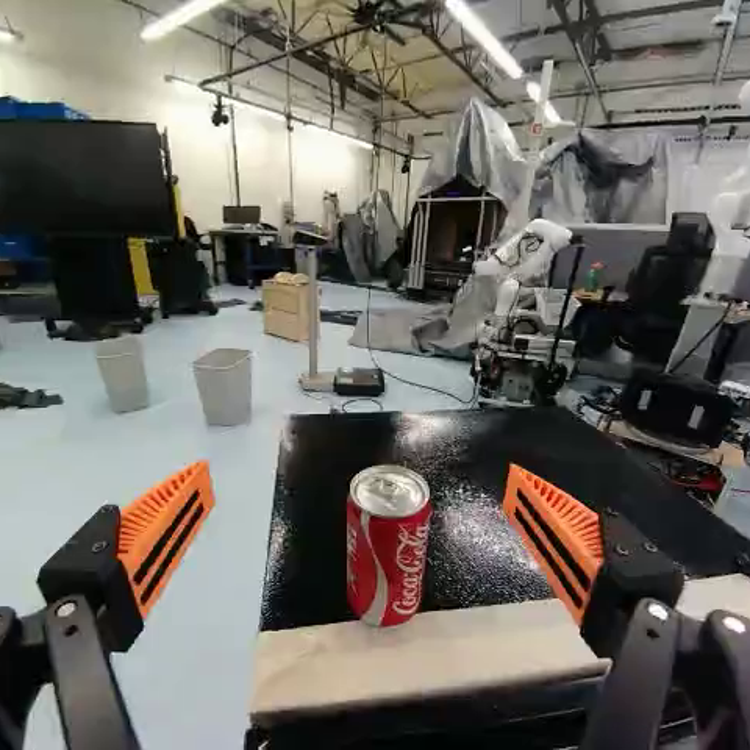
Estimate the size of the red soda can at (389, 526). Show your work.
Real size ≈ 11.7 cm
Edges: (389, 466), (389, 625)
Apparent size = 625 - 466 = 159 px
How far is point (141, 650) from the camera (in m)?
1.008
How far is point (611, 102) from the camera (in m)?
6.338
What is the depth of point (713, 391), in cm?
128.3
